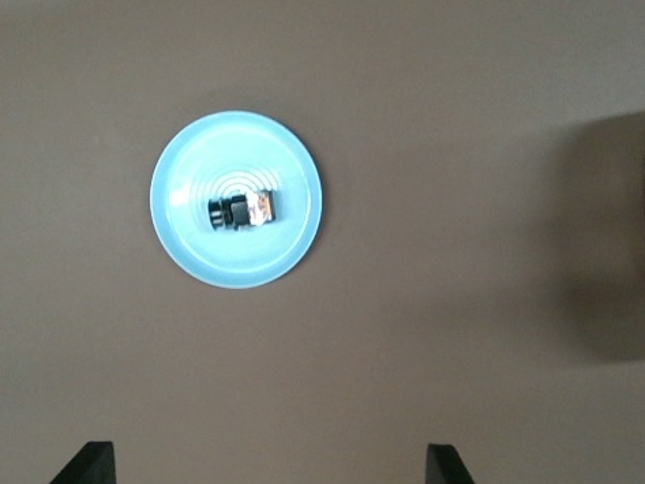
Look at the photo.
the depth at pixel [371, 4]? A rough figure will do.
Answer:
About 55 cm
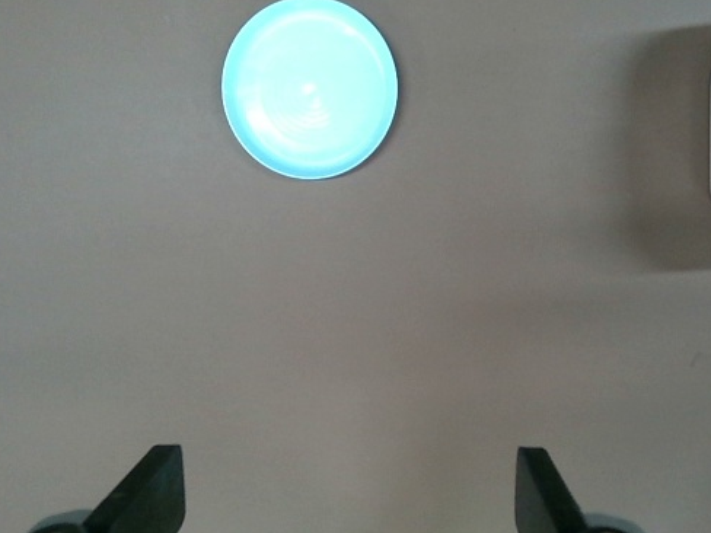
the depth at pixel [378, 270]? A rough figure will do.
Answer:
About 64 cm
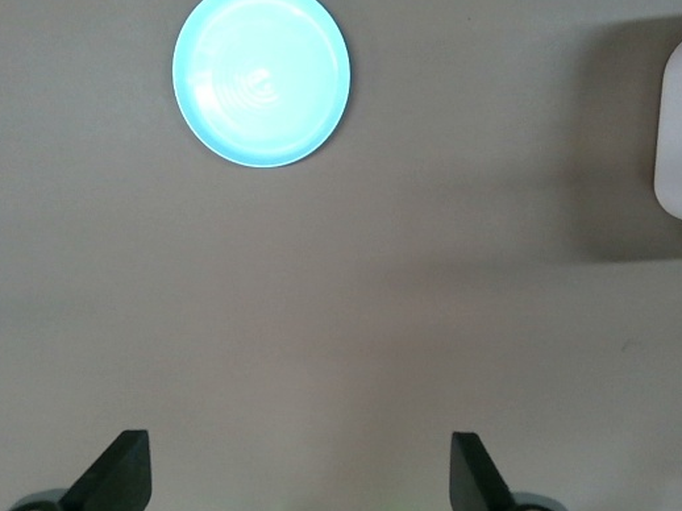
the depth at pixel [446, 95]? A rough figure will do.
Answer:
About 55 cm
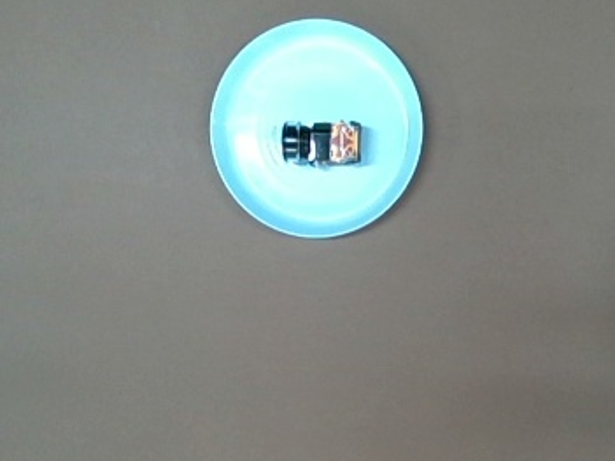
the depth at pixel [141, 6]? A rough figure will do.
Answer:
About 64 cm
